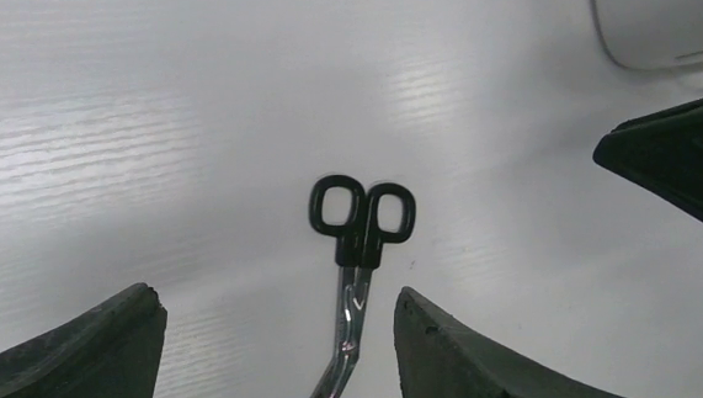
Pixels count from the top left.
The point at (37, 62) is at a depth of 8.7 in.
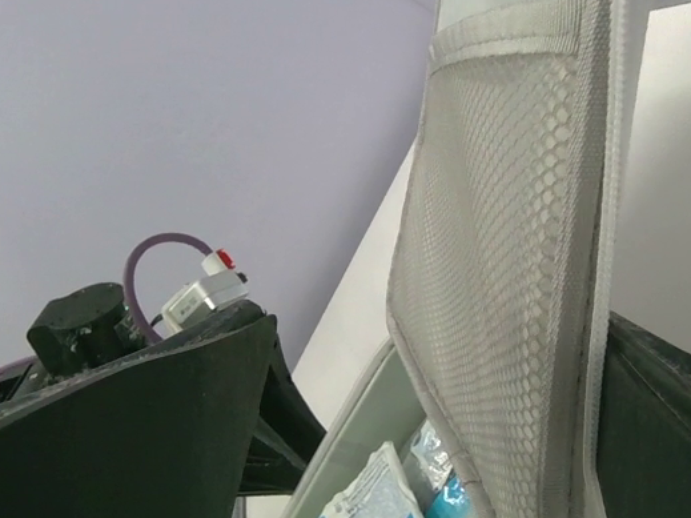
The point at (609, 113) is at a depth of 4.2 in.
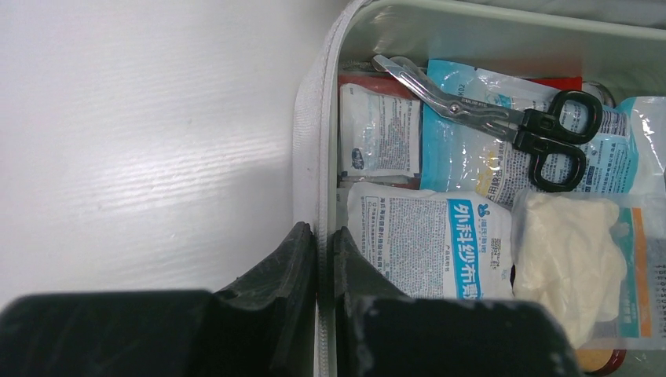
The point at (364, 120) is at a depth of 7.1 in.
